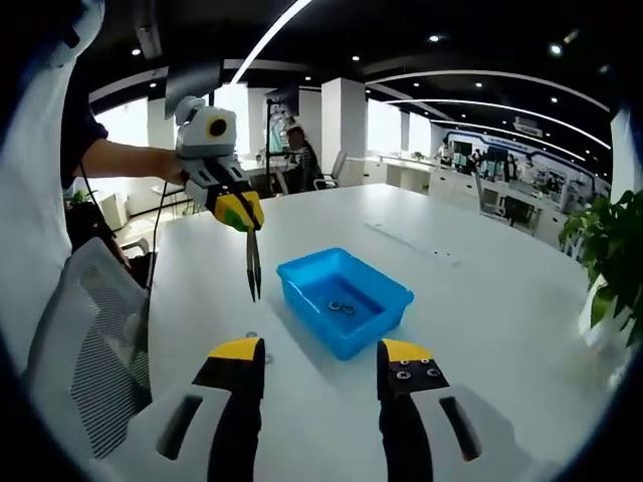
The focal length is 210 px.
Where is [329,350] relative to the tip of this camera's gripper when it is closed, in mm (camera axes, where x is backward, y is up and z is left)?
(-111, -67, -3)

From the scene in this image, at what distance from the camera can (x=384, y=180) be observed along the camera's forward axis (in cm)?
308.3

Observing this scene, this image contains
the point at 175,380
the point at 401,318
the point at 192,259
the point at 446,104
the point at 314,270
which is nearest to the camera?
the point at 175,380

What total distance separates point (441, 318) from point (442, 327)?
0.74 inches

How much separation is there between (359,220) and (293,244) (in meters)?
0.247

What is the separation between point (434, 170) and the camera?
7.742 ft

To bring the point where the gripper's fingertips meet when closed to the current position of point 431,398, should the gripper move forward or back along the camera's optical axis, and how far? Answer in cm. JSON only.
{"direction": "back", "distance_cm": 7.3}

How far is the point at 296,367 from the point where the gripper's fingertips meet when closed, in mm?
122

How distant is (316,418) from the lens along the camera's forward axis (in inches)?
6.14

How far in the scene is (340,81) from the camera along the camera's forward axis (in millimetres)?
3342

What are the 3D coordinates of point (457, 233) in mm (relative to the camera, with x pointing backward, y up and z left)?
(-575, 38, -426)

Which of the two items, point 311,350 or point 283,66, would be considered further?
point 283,66

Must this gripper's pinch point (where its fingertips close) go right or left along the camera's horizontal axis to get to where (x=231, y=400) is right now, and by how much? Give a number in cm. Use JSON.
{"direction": "left", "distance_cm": 3.6}

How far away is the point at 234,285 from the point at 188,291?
0.091 m

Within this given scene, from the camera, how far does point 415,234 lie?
21.97 inches

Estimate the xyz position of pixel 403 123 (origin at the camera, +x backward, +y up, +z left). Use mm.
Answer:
(-4867, 3393, -2222)

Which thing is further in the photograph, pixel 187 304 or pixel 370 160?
pixel 370 160

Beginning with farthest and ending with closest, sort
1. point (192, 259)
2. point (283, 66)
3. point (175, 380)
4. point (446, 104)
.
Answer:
1. point (446, 104)
2. point (283, 66)
3. point (192, 259)
4. point (175, 380)

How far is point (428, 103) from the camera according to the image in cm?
439.9

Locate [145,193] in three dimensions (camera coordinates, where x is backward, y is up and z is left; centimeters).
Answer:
(-299.1, 102.9, 350.0)

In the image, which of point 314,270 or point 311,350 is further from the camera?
point 314,270

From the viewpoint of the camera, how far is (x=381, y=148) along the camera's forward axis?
15.631 ft

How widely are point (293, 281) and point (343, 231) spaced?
27.2 cm

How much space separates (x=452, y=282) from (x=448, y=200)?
2355mm

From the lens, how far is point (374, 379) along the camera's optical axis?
198mm

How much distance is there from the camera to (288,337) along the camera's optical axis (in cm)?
25.4

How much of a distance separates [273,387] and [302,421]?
51mm
